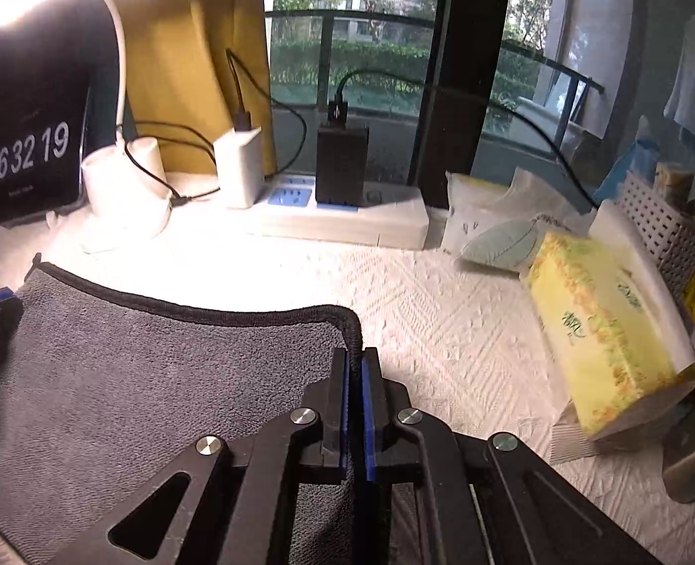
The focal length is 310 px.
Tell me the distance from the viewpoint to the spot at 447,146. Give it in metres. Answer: 0.339
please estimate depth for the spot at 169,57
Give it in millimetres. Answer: 186
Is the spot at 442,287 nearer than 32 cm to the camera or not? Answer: Yes.
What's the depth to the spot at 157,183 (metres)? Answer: 0.253
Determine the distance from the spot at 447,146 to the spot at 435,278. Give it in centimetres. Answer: 20.4
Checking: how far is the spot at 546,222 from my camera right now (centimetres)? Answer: 21.5
